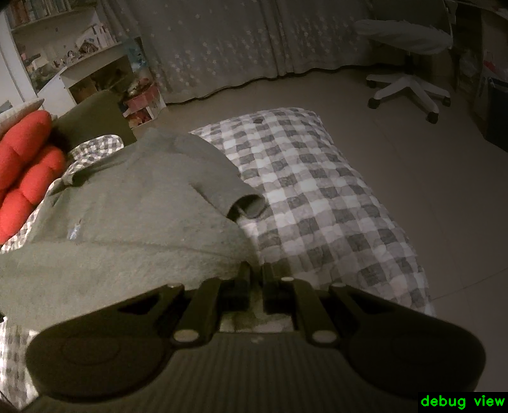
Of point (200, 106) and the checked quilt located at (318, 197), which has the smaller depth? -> The checked quilt located at (318, 197), it seems.
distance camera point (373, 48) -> About 127.7 centimeters from the camera.
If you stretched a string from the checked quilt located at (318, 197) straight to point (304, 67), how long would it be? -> roughly 165.8 centimeters
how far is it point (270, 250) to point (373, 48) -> Looks like 185.7 centimeters.
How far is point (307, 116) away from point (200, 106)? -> Roughly 145.5 centimeters.
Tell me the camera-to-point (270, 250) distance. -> Roughly 18.8 centimeters.
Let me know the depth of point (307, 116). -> Approximately 35.3 centimeters.
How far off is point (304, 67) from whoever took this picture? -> Somewhere near 146.9 centimeters.
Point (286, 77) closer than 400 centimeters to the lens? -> yes
